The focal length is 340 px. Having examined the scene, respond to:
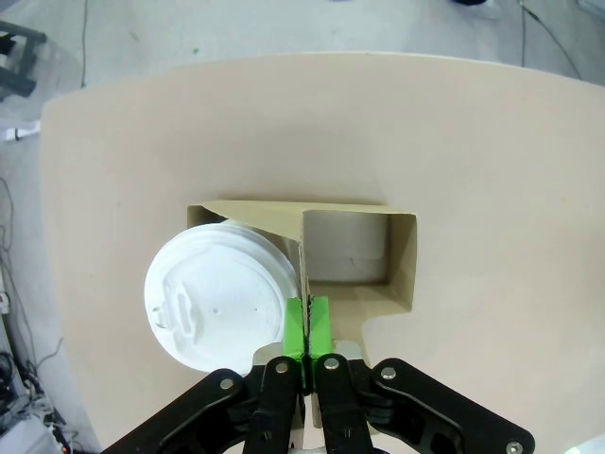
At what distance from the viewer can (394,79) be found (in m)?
0.333

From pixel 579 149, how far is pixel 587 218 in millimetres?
92

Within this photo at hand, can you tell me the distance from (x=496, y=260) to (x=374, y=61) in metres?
0.263

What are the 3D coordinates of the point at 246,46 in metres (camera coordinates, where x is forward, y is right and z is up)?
(1.114, -0.204, 0.674)

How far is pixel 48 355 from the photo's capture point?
4.360ft

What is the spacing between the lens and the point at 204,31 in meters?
1.115

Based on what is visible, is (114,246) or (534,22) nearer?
(114,246)

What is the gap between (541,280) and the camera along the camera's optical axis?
35.4 cm

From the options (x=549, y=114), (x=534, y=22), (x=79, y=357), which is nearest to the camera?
(x=549, y=114)

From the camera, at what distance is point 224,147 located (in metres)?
0.345

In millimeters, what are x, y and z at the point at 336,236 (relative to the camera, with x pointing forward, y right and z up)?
(353, 35, -5)

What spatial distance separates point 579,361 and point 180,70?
66.7 cm

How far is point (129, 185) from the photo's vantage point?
0.352 metres

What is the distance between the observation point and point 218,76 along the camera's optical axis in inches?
13.22

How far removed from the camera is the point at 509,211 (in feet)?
1.133

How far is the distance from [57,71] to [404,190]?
162.4 cm

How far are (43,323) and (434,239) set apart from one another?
1767 mm

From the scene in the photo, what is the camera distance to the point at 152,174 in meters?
0.350

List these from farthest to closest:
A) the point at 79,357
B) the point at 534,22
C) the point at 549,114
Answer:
the point at 534,22 → the point at 79,357 → the point at 549,114

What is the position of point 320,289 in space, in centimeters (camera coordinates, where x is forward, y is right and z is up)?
(35.6, 2.0, -6.1)

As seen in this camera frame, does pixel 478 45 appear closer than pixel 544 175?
No

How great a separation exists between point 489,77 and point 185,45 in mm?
1163

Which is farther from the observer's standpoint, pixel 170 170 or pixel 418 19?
pixel 418 19
